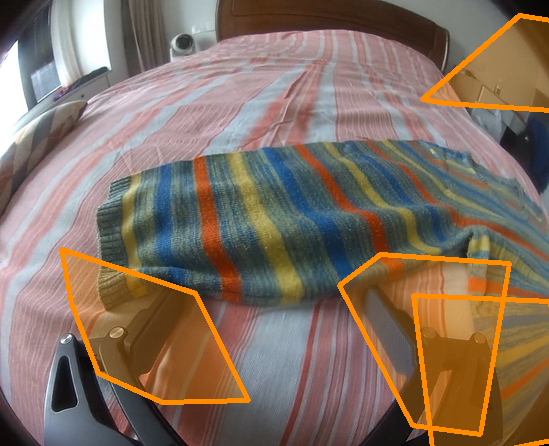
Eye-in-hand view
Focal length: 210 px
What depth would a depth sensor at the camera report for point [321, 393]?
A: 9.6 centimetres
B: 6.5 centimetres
B
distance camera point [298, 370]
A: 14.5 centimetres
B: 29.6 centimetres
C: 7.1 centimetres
C
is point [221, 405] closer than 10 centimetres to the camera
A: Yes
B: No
A
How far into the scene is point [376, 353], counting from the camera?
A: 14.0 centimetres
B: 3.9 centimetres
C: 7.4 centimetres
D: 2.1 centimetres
C
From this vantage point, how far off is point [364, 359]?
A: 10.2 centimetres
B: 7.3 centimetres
B
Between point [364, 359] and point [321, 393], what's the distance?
2.4 centimetres
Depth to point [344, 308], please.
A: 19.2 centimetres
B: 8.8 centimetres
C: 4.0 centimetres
B
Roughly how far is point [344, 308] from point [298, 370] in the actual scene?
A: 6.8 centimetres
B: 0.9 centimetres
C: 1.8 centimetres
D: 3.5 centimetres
D
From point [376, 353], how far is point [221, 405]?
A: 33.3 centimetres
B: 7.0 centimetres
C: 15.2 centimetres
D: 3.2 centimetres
B
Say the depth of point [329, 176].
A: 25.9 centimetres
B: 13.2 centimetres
B
